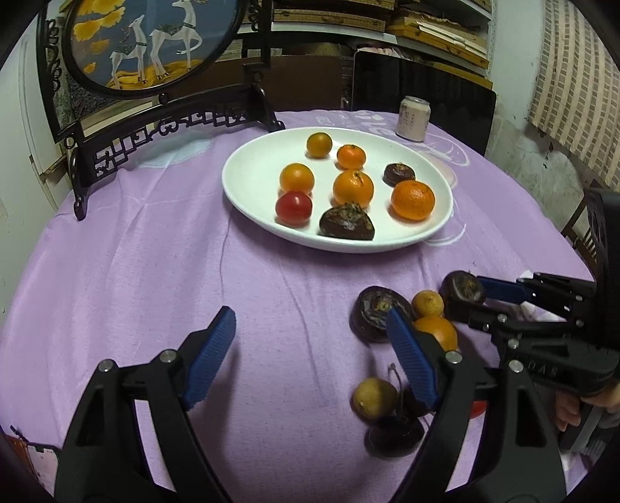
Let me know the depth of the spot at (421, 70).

The camera is 81.1 cm from the spot at (421, 70).

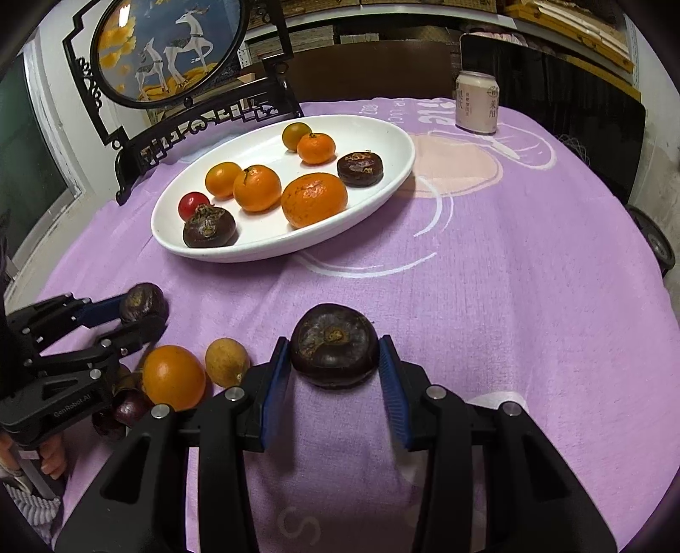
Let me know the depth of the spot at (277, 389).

The camera is 8.9 cm from the spot at (277, 389).

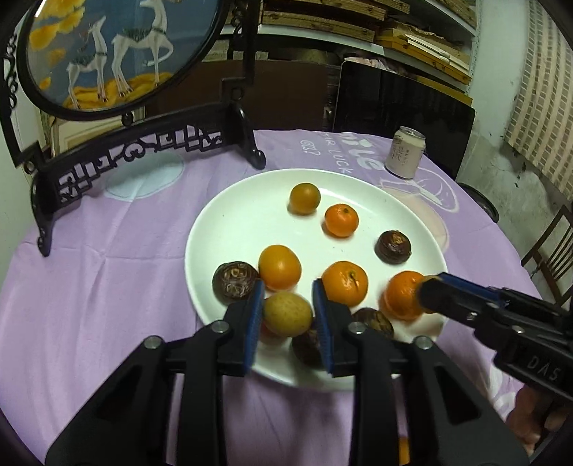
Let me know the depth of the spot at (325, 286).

The camera is 17.0 cm from the spot at (325, 286).

